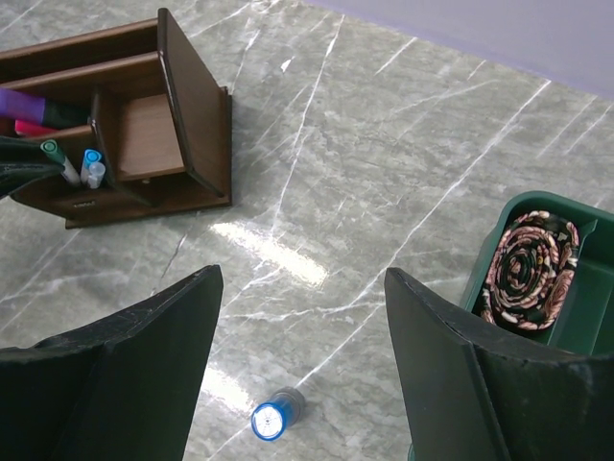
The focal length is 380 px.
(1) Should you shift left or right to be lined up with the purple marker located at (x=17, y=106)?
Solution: left
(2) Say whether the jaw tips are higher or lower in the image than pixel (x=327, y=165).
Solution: lower
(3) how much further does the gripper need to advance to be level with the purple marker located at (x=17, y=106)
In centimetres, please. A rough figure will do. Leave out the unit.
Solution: 21
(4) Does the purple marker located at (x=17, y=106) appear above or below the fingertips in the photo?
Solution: above
